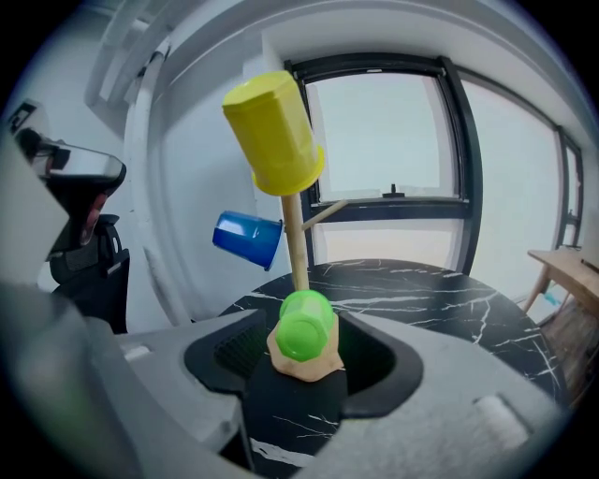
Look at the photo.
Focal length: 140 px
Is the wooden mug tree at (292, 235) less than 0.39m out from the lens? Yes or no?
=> Yes.
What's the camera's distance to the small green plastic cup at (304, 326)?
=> 0.082m.
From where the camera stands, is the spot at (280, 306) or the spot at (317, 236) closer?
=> The spot at (280, 306).
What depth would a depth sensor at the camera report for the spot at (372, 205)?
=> 0.641m.
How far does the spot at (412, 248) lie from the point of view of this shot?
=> 0.679m.
